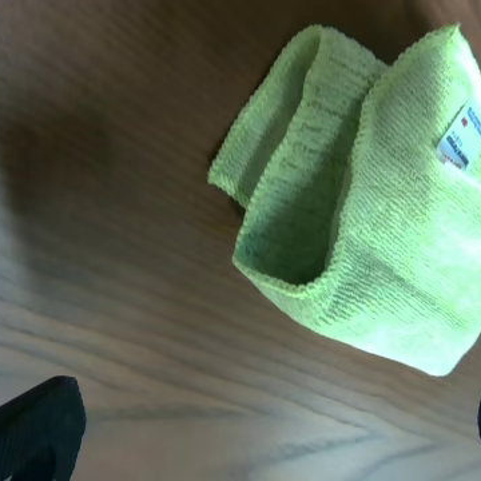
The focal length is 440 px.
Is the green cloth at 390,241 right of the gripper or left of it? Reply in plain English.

Should be right.

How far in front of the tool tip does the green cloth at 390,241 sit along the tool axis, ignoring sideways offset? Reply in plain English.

0.078 metres.

